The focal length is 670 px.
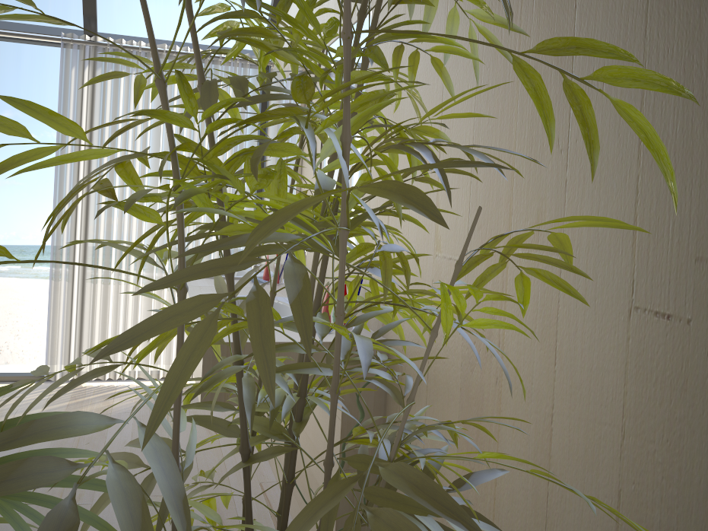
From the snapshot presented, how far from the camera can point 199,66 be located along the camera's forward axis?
726 millimetres

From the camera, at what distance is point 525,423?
1.26 meters

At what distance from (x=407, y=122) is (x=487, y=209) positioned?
57 centimetres

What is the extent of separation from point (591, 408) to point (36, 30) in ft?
13.2

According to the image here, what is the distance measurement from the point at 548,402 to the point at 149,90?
11.5 ft

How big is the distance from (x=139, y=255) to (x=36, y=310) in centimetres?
1425

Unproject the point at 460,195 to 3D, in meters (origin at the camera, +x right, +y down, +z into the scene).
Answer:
(0.25, -0.16, 1.54)

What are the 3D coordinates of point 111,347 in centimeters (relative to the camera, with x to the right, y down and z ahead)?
(-16, 5, 44)

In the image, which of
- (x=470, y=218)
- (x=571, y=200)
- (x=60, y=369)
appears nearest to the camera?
(x=571, y=200)

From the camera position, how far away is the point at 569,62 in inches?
44.8

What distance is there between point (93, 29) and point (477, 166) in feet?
13.7

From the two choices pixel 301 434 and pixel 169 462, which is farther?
pixel 301 434

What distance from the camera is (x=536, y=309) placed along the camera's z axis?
4.04 feet

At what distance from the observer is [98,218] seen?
4047 mm

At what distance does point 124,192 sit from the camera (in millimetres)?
4065

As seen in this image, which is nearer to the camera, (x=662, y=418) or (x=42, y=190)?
(x=662, y=418)

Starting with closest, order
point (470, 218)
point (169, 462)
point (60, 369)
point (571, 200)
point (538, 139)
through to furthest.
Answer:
1. point (169, 462)
2. point (571, 200)
3. point (538, 139)
4. point (470, 218)
5. point (60, 369)

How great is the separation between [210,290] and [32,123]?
1219 centimetres

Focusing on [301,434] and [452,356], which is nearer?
[452,356]

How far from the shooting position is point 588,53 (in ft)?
1.58

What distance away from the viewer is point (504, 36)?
1.36 m

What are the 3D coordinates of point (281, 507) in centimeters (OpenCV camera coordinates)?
(-9, 30, 85)

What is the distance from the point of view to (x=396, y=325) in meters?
0.89
